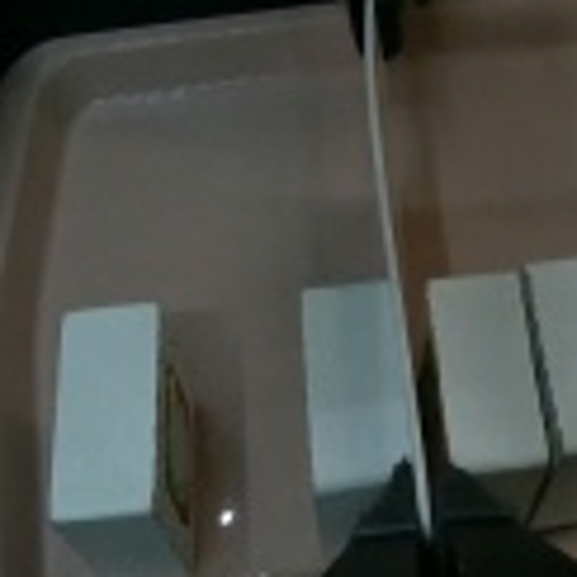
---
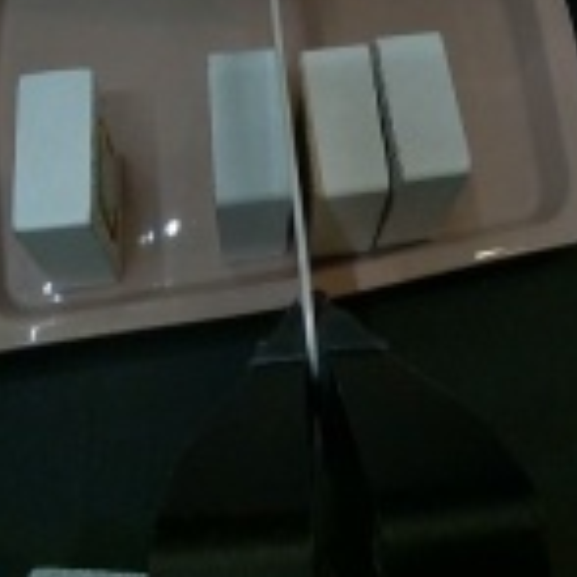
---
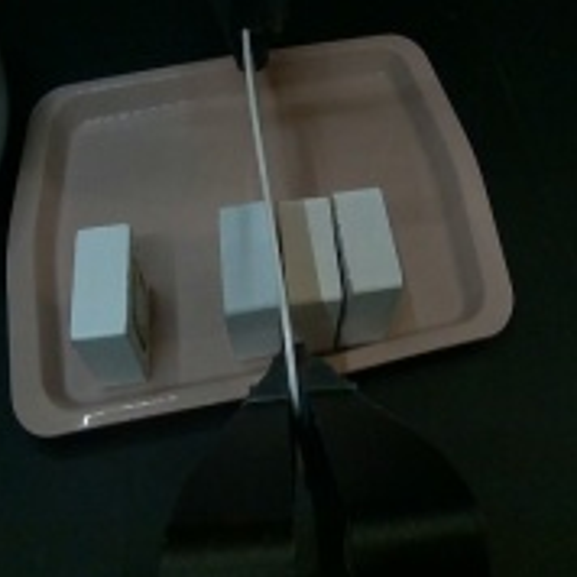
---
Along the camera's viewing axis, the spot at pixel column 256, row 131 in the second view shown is 169 mm out.
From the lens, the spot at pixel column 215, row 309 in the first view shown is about 208 mm away.
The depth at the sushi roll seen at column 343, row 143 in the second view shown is 168 mm.
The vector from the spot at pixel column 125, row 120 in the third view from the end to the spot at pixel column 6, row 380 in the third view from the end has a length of 70 mm.
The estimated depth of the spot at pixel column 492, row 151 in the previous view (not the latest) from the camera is 210 mm.
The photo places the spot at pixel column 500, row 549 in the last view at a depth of 191 mm.
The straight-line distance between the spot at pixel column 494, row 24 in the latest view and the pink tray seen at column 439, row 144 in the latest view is 91 mm.
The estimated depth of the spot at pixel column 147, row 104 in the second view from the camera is 213 mm.
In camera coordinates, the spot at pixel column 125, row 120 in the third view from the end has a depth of 237 mm.
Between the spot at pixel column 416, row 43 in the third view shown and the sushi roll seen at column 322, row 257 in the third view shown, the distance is 140 mm.
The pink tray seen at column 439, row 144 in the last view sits 256 mm from the camera.
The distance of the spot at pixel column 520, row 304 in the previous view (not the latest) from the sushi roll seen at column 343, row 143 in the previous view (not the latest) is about 73 mm.
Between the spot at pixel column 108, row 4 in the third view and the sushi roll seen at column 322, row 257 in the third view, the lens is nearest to the sushi roll seen at column 322, row 257 in the third view.
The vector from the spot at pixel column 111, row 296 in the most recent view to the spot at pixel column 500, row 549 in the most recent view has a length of 164 mm.
